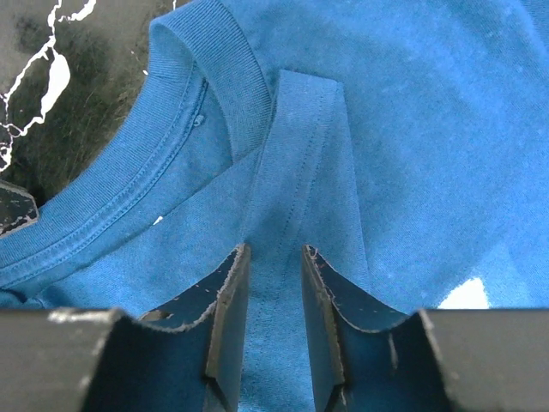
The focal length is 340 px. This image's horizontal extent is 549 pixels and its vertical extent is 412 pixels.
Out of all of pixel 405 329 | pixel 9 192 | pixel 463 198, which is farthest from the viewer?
pixel 463 198

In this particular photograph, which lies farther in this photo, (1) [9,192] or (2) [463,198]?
(2) [463,198]

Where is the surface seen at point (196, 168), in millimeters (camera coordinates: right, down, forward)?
(-37, -19, 152)

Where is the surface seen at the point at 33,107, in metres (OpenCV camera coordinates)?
(-0.109, -0.045, 0.147)

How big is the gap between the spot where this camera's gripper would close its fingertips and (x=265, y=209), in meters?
0.020

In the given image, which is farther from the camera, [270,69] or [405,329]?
[270,69]

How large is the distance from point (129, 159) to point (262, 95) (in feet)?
0.215

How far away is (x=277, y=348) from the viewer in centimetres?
15.9

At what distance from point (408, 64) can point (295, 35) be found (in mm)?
52

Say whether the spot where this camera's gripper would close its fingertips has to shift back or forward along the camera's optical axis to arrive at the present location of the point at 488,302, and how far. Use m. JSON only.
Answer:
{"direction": "forward", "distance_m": 0.020}

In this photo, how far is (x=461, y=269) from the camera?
166mm

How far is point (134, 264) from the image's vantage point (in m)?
0.152

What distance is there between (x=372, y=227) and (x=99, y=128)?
13.3cm

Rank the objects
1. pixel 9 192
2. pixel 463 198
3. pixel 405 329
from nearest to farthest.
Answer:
pixel 405 329 < pixel 9 192 < pixel 463 198

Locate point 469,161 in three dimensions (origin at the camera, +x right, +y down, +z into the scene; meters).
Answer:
(0.090, -0.022, 0.156)

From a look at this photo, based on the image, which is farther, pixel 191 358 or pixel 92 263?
pixel 92 263

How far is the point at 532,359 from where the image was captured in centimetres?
3.1

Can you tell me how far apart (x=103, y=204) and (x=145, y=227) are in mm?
22

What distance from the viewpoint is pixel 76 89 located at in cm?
14.7

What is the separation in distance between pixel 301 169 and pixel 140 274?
8.7cm

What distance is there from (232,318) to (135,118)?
0.336 ft

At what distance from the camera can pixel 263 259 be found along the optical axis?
15.1 cm

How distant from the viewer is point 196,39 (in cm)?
13.5

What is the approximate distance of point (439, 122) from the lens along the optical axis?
15.2 centimetres

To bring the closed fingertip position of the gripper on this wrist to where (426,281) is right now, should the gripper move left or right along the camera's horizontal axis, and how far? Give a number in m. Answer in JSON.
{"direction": "right", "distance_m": 0.075}

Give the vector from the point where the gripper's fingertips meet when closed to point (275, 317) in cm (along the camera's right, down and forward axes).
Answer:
(0.1, 3.1, 0.8)

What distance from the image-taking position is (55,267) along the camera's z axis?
0.155m
